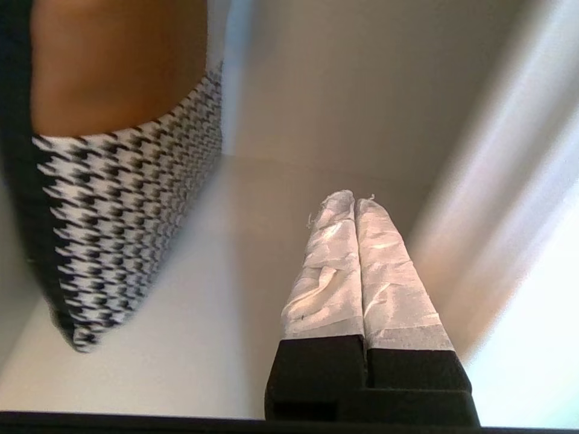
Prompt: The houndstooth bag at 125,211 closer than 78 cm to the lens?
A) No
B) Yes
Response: B

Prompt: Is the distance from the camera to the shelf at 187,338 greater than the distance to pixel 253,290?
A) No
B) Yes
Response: A

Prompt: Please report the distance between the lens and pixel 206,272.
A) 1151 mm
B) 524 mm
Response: B

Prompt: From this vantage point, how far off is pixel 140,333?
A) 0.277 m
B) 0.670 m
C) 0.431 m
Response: C

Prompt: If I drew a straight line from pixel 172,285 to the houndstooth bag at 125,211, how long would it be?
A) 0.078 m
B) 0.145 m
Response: B

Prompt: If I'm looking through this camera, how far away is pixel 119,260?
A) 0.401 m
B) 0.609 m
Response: A

